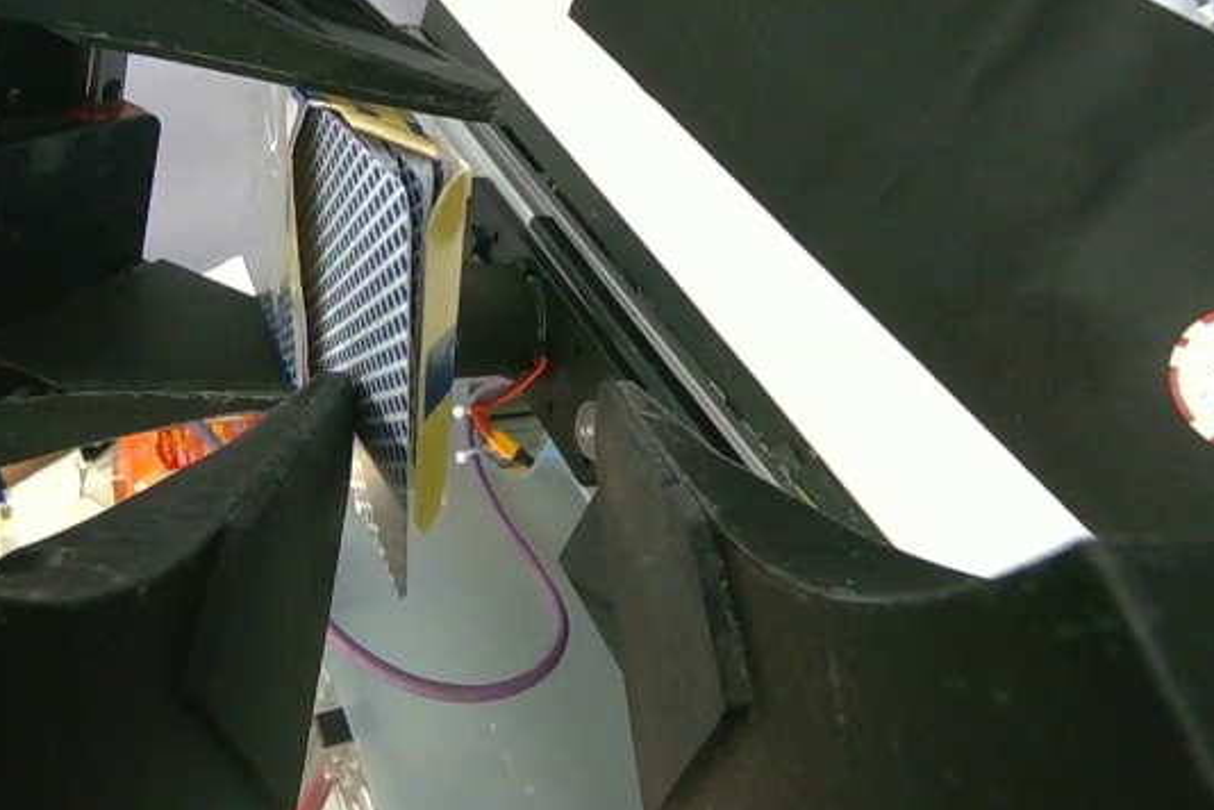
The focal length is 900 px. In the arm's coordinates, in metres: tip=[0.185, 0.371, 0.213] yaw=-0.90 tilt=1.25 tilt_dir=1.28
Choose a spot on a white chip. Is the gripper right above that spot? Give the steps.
White chip: at (1196, 360)
Where the gripper would land: (1108, 357)
Gap right in the picture ≈ 0.023 m
Gap up in the picture ≈ 0.001 m
Picture right, in the arm's axes = (cos(yaw), sin(yaw)) = (cos(-0.90), sin(-0.90)) = (0.622, -0.783)
Picture up, in the arm's axes = (-sin(yaw), cos(yaw)) = (0.783, 0.622)
Move = gap right × picture right + gap up × picture up = 0.023 × (0.622, -0.783) + 0.001 × (0.783, 0.622) = (0.015, -0.017) m
Target = tip + move = (0.185, 0.371) + (0.015, -0.017) = (0.200, 0.354) m
Distance to move = √(0.015² + (-0.017)²) = 0.023 m
Lined up (within 0.02 m)? 0.023 ≥ 0.02, so no
